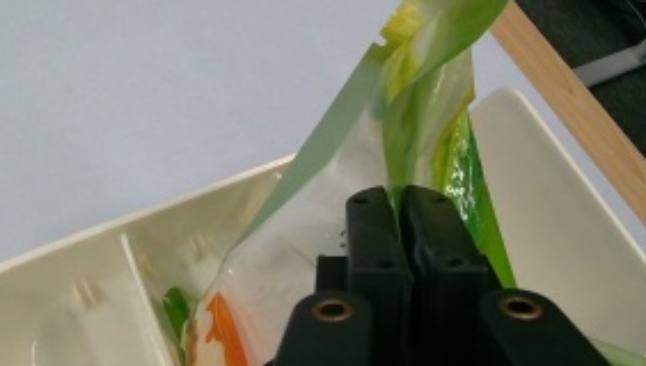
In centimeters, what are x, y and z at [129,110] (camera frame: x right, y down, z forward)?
(-10.1, -3.8, 26.6)

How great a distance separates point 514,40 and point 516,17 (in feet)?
0.092

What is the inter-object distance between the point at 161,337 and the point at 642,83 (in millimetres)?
1551

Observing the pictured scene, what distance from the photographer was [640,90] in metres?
1.346

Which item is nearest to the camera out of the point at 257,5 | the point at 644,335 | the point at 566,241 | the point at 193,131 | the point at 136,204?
the point at 644,335

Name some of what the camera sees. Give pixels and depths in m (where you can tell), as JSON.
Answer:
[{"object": "tray", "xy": [40, 296], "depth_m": 0.197}, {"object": "pouch", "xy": [429, 115]}]

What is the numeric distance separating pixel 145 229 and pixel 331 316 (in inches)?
5.78

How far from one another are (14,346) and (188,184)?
0.101 m

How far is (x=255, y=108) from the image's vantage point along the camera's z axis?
287 mm

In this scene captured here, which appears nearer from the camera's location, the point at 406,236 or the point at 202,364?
the point at 406,236

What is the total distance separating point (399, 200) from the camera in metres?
0.114

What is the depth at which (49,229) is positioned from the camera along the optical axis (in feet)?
0.755

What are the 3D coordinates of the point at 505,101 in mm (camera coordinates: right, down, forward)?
(82, -36, 219)

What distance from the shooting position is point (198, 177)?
25.9 centimetres

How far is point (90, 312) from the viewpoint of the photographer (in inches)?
8.44

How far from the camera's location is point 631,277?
0.196 m

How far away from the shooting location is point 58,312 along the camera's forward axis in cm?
20.8

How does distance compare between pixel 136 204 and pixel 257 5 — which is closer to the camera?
pixel 136 204
